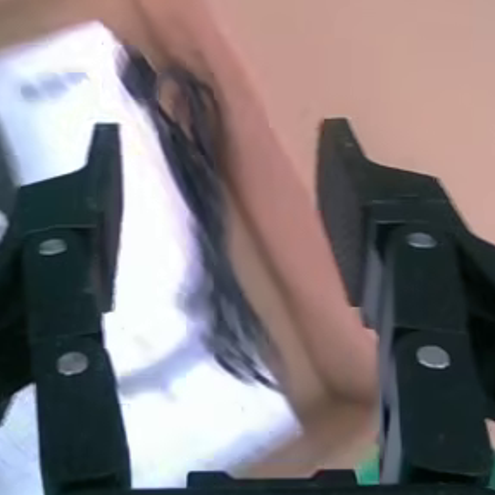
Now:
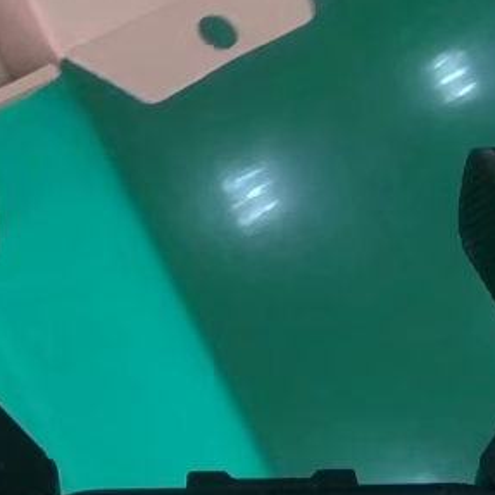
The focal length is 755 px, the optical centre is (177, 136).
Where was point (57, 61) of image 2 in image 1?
hidden
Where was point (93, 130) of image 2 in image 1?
hidden
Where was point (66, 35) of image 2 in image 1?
hidden
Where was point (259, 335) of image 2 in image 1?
out of view
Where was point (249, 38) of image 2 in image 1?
out of view
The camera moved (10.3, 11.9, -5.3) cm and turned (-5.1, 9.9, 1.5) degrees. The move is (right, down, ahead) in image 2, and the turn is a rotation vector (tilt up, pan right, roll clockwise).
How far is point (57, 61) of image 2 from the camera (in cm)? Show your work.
Same point in image 1: hidden, so can't triangulate
Depth ≈ 38.4 cm
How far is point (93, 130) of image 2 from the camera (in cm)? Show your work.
Same point in image 1: hidden, so can't triangulate
Depth ≈ 42.9 cm
